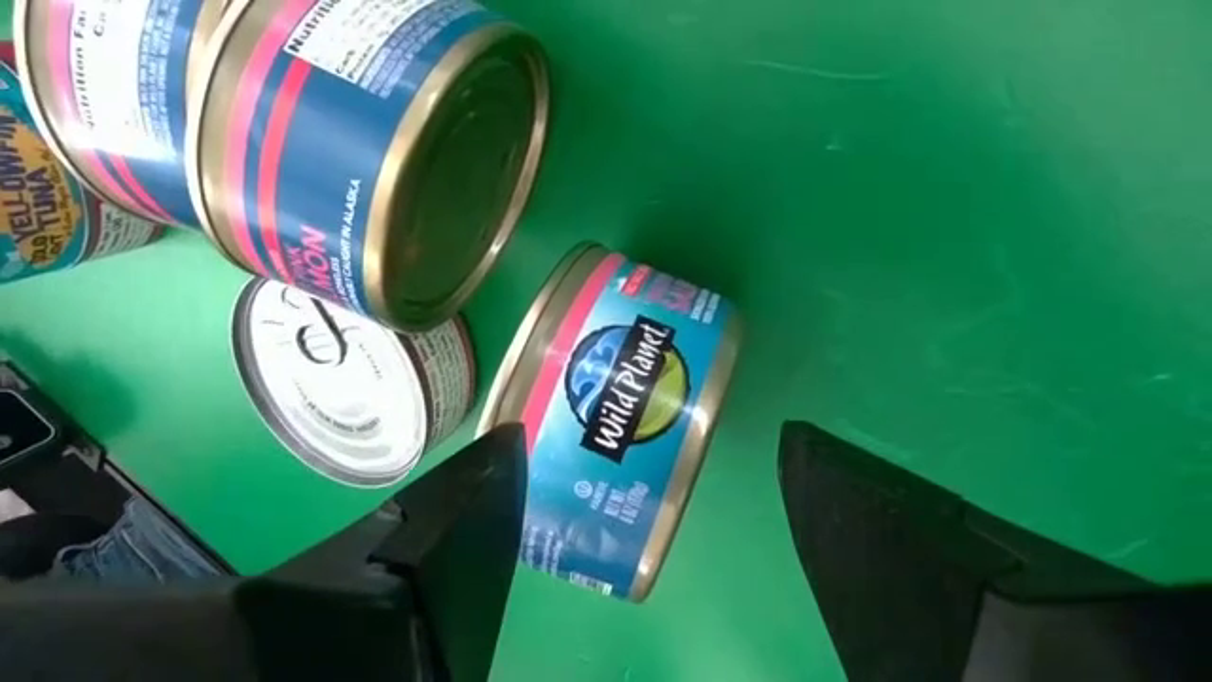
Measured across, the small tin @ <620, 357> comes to 5 cm.
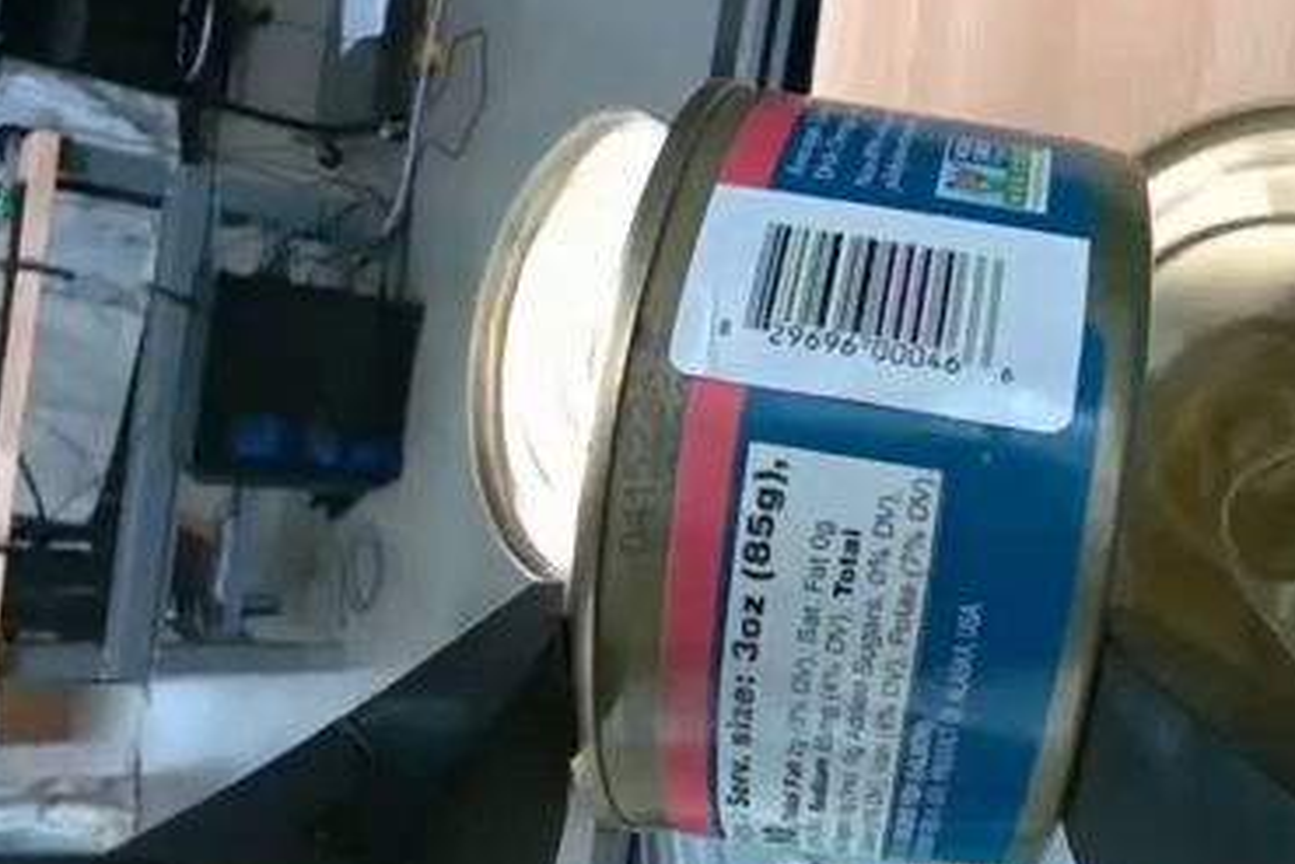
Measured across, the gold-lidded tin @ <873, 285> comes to 4 cm.
